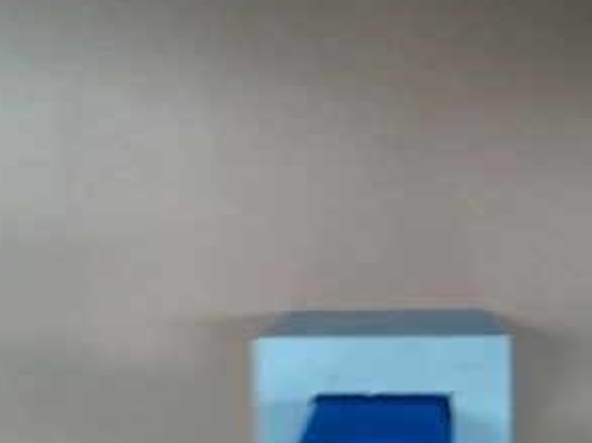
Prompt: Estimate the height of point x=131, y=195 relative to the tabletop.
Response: 0.0 inches

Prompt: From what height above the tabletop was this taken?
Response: 14.1 inches

